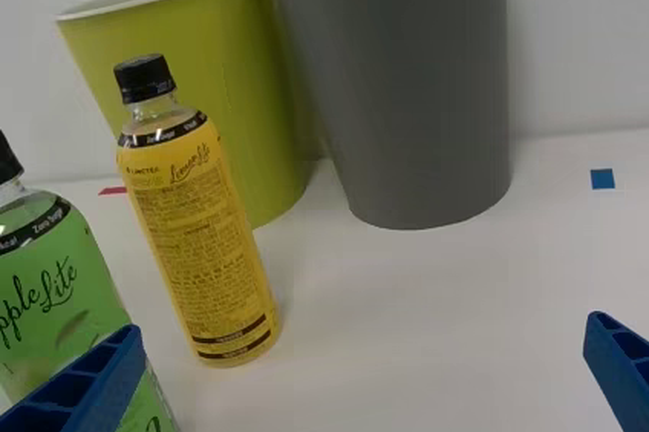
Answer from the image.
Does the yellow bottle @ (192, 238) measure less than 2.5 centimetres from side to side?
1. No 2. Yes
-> 1
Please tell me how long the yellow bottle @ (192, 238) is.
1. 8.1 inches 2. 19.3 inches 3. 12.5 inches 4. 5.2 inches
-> 1
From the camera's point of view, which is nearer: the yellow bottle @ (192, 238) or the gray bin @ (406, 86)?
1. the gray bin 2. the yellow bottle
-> 2
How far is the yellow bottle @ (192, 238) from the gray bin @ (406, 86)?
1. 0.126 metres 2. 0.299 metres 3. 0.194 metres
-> 3
